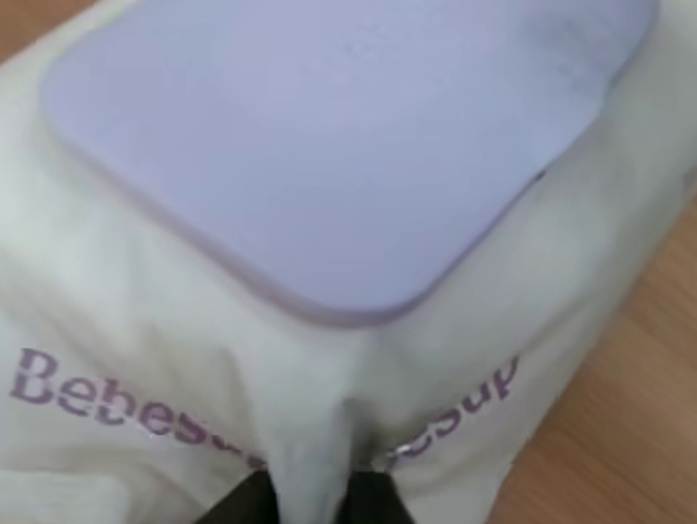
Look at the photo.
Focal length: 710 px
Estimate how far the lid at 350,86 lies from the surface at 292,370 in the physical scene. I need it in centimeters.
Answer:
approximately 4.5cm
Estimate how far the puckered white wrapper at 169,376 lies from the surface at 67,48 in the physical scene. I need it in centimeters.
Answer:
approximately 5.3cm
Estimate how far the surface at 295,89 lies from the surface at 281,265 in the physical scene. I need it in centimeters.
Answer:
approximately 3.0cm
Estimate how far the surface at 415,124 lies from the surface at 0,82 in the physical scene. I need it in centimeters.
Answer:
approximately 6.7cm
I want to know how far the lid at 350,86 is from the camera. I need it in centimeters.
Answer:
approximately 11.3cm
